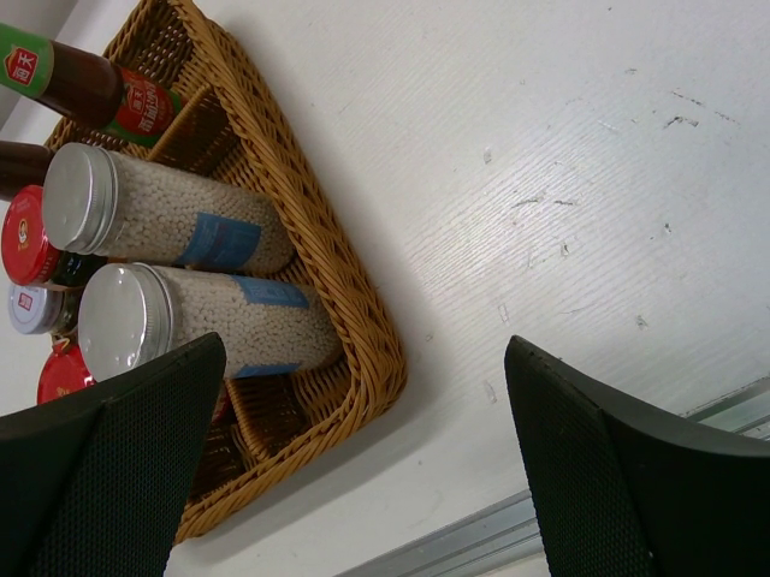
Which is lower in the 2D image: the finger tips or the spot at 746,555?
the spot at 746,555
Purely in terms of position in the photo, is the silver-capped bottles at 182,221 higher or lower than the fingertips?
higher
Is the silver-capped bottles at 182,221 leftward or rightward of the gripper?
left
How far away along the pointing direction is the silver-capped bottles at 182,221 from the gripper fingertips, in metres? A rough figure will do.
0.12
